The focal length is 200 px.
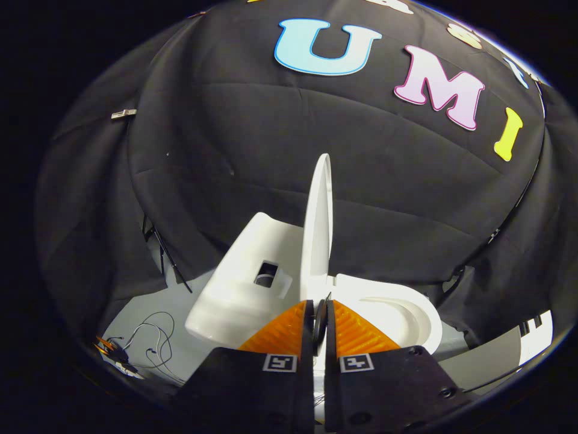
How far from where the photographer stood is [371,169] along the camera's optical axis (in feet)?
1.944

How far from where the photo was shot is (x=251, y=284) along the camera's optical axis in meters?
0.323

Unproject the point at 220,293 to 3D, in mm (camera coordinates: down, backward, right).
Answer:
(140, -288, -117)

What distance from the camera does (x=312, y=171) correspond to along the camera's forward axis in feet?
2.059

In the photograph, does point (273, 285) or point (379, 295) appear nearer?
point (273, 285)

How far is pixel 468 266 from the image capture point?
2.563 ft

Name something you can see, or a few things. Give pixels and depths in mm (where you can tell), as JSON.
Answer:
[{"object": "tank", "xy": [236, 283], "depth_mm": 317}, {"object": "bowl", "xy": [407, 316], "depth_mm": 510}, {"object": "lid", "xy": [318, 226]}]

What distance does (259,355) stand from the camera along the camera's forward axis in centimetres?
6.6

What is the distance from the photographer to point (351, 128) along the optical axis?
20.56 inches

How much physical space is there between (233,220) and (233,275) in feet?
1.582

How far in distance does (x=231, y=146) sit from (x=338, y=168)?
361mm

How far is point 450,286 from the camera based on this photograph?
87.9cm

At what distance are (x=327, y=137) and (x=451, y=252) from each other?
0.902 metres

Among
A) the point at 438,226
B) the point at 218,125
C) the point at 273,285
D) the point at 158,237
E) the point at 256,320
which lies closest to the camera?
the point at 256,320

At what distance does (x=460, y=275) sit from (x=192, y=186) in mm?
1530

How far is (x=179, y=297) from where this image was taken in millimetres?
772

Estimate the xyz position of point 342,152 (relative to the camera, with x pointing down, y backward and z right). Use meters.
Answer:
(-0.234, -0.575, 0.162)

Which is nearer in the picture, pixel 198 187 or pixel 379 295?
pixel 379 295
